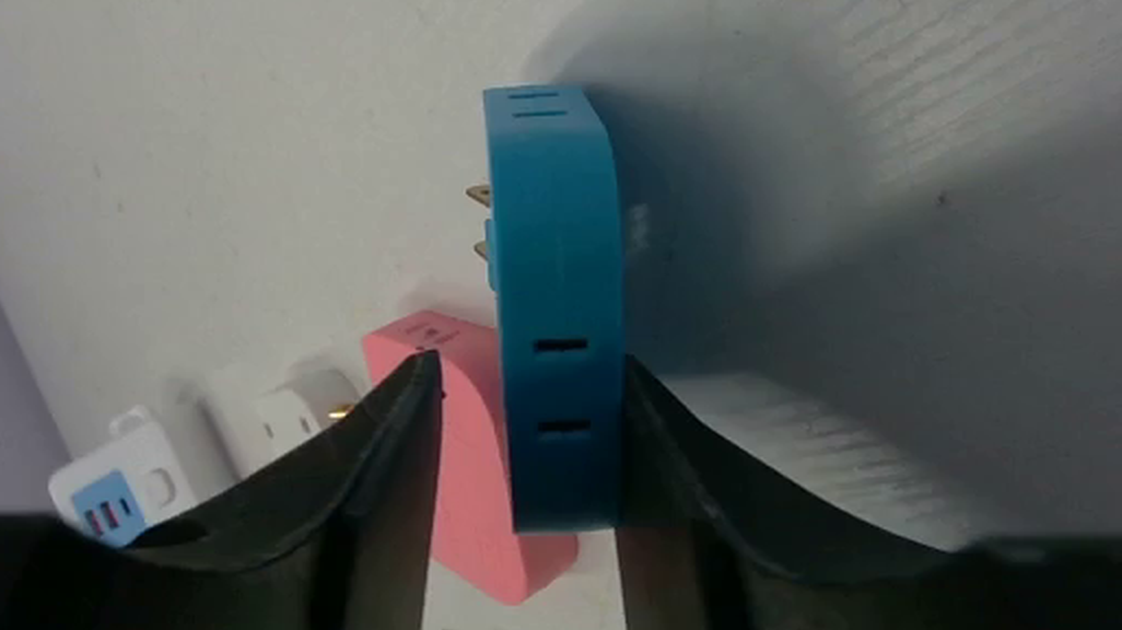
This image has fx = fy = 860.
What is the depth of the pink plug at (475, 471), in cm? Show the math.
Actual size ≈ 7.1 cm
Opposite edges: (412, 312), (525, 597)
Size in the image = √((525 − 412)² + (597 − 312)²) = 307 px
Distance = focal length × actual size / size in the image = 860 × 7.1 / 307 = 19.9 cm
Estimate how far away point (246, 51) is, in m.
0.24
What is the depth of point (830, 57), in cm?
11.4
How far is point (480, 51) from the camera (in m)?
0.17
